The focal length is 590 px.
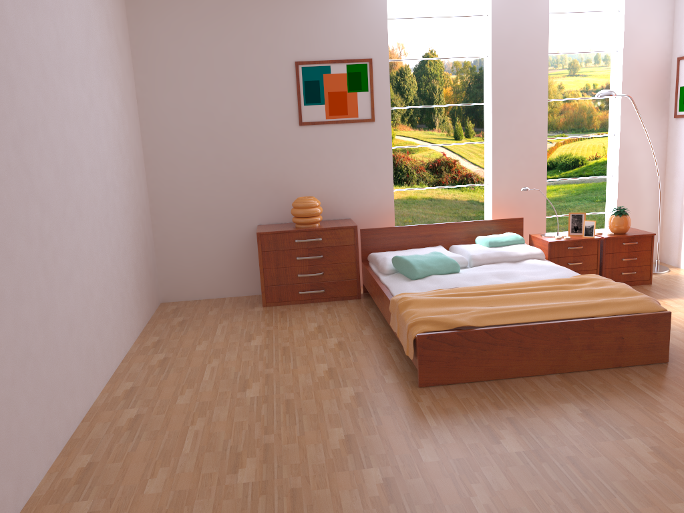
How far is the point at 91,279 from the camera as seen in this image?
333 cm

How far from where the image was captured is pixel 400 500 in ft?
7.24

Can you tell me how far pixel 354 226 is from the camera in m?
4.80

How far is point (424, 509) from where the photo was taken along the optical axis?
7.04ft

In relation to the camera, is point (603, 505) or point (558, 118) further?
point (558, 118)

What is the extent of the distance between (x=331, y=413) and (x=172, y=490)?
34.0 inches

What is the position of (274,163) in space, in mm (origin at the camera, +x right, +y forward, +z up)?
(-576, 5031, 791)

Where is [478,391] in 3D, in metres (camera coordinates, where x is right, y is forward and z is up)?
(0.71, 3.09, -0.70)

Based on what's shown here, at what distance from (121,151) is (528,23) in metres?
3.49

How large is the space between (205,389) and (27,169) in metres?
1.47

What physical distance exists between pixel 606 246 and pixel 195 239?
134 inches

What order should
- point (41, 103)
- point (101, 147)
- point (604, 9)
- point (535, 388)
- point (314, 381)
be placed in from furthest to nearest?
1. point (604, 9)
2. point (101, 147)
3. point (314, 381)
4. point (535, 388)
5. point (41, 103)

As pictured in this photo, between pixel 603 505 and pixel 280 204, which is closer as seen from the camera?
pixel 603 505

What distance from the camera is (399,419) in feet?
9.27

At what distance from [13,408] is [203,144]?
307cm

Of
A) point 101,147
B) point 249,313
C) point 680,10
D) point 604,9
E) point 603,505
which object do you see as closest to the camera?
point 603,505

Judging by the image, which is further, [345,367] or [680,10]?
[680,10]

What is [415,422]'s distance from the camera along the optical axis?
2792mm

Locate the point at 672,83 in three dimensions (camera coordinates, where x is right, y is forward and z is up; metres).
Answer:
(2.94, 5.27, 1.54)

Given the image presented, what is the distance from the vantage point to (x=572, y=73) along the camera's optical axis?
22.9ft

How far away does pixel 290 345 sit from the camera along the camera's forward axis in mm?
3928

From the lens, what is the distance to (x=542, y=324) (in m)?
3.18

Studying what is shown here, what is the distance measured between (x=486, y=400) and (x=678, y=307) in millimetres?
2151
